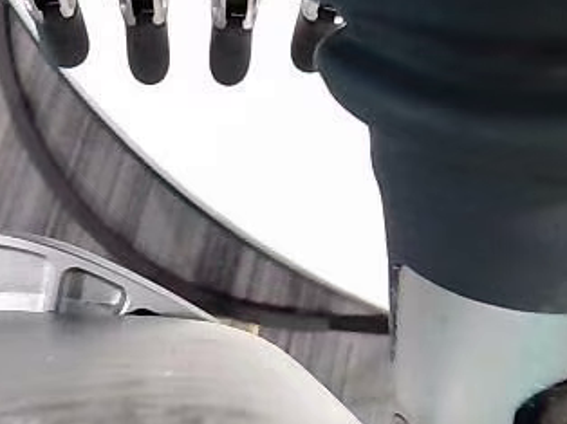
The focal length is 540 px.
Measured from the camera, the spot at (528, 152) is 6.9 cm away.
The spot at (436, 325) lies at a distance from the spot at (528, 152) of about 3.9 cm.
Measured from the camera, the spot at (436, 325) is 9.8 cm away.
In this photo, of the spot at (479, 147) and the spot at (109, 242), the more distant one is the spot at (109, 242).
